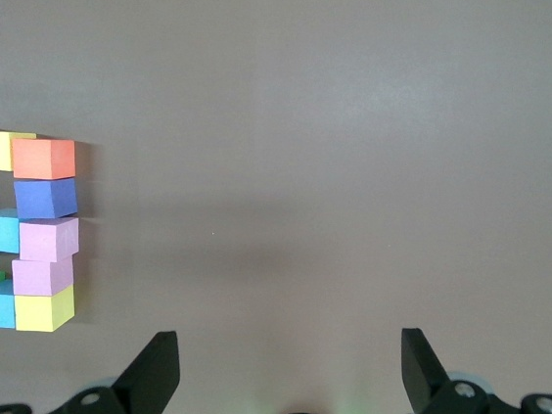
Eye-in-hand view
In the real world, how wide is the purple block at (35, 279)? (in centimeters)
5.6

